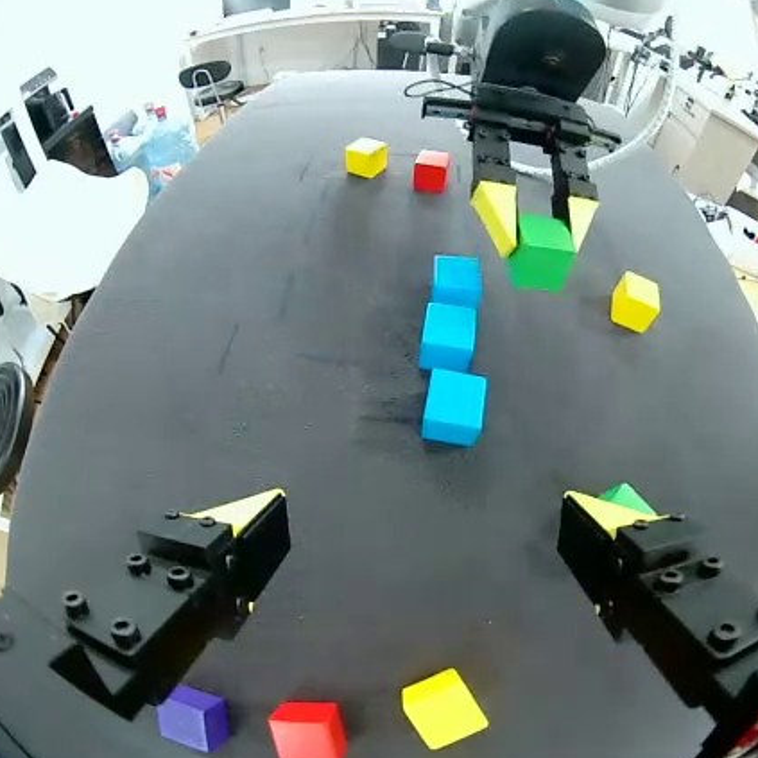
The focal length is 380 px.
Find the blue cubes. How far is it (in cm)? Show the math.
Pixel: (448, 335)
Edges: (422, 337), (475, 337)
Apparent span = 475 - 422 = 53 px
Physical span: about 3.1 cm
Distance = focal length * physical span / apparent span = 380 * 3.1 / 53 = 22.2 cm
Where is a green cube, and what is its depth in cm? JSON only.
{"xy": [543, 260], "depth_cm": 18.6}
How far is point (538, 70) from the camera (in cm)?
17.3
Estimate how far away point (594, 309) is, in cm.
27.5
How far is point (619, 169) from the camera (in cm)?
41.6
